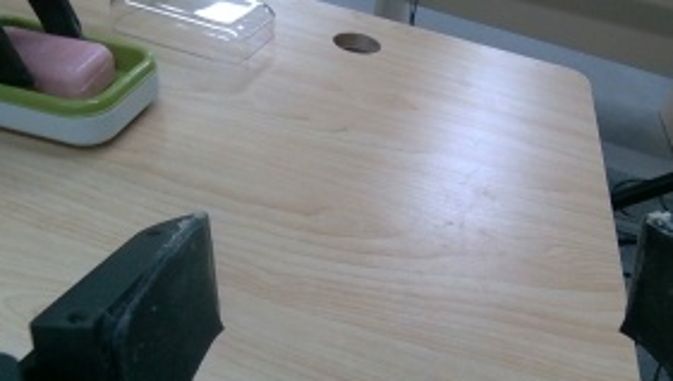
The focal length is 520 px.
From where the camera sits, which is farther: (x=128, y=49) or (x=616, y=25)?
(x=616, y=25)

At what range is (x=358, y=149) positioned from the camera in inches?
15.34

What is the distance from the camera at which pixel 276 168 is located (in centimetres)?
36.3

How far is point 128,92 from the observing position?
366mm

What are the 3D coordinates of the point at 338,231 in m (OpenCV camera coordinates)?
(0.002, 0.025, 0.320)

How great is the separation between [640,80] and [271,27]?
6.649 feet

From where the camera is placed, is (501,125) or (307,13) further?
(307,13)

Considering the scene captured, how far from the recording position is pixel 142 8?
1.595ft

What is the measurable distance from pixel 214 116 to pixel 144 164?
7.3 centimetres

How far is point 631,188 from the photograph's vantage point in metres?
1.264

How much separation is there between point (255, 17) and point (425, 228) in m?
0.273

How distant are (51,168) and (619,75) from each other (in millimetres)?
2216

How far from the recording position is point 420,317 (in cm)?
27.3

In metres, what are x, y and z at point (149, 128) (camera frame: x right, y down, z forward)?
(-0.130, -0.043, 0.387)

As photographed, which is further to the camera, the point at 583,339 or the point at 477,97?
the point at 477,97

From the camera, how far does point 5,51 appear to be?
0.334 metres

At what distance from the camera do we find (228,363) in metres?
0.243

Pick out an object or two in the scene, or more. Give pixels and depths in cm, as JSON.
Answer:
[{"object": "dish", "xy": [41, 106], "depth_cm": 33.7}, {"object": "lid", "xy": [192, 15], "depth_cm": 47.7}]
